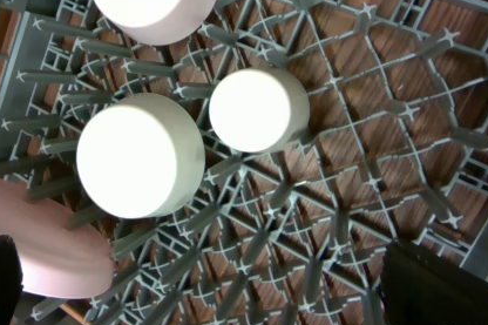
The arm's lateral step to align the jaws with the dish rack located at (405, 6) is 173 millimetres right.
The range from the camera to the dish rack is 321 millimetres.
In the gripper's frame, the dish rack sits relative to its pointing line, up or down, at 24 millimetres up.
